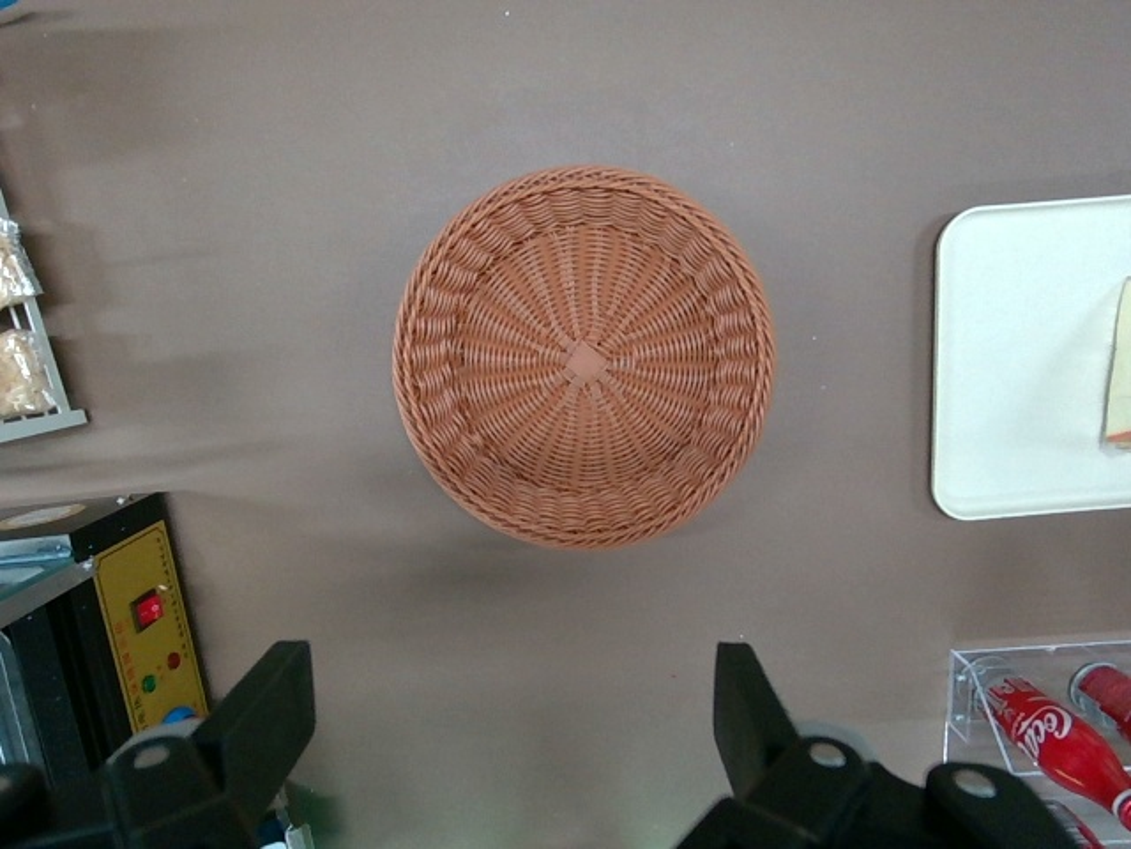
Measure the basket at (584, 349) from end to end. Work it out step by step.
Physical size ≈ 28.9 cm
Edge pixels: (584, 167), (584, 547)
Size in the image = 547 - 167 = 380 px
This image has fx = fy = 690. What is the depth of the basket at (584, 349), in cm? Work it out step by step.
Distance from the camera = focal length * physical size / size in the image = 690 * 28.9 / 380 = 52.5 cm
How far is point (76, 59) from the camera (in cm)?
53.4
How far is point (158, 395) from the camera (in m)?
0.582
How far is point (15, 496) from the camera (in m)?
0.597
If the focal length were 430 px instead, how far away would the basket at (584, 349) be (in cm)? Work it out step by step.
Distance from the camera = focal length * physical size / size in the image = 430 * 28.9 / 380 = 32.7 cm
